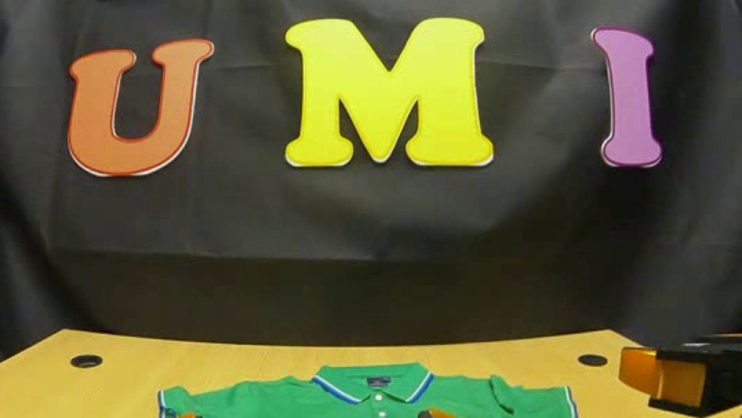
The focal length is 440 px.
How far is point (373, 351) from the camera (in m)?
0.704
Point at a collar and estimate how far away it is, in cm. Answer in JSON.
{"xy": [345, 384], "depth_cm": 56.3}
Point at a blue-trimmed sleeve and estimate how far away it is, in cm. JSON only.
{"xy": [541, 407], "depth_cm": 44.9}
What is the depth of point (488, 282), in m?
0.710
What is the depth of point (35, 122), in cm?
72.2
